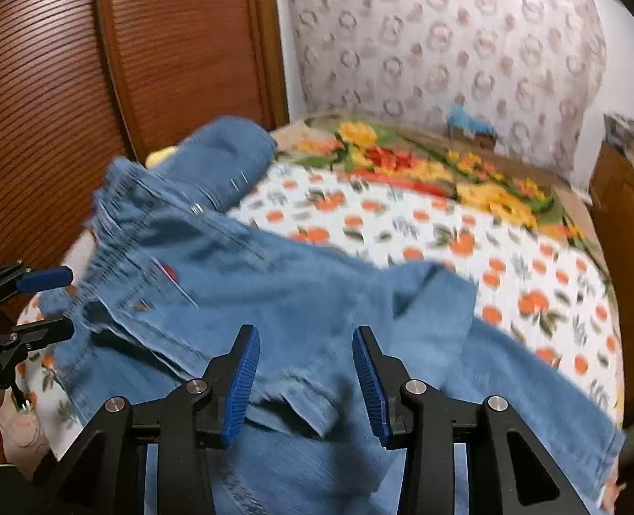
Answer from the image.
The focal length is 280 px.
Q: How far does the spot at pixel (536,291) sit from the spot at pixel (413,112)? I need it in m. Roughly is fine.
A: 1.81 m
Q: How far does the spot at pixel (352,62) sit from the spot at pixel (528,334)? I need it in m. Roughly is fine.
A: 2.01 m
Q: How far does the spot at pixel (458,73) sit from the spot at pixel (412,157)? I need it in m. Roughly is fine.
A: 0.98 m
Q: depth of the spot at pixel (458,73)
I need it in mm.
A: 1346 mm
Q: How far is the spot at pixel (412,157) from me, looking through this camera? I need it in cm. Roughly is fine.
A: 104 cm
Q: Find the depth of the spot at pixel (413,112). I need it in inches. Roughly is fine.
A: 66 in
